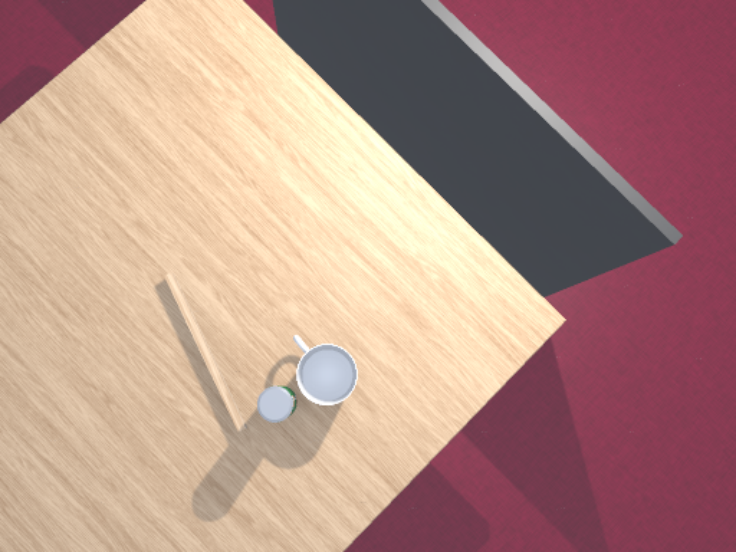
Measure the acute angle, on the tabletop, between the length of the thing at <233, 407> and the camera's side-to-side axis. 63 deg
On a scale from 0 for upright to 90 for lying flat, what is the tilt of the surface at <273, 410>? 89 deg
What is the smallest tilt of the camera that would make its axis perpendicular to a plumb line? 81 deg
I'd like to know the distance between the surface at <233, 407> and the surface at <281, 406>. 141 millimeters
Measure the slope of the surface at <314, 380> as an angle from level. 1 deg
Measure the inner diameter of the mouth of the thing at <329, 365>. 91 millimeters
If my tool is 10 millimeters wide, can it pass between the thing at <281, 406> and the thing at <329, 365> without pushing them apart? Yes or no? yes
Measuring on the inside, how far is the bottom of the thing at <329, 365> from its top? 85 millimeters
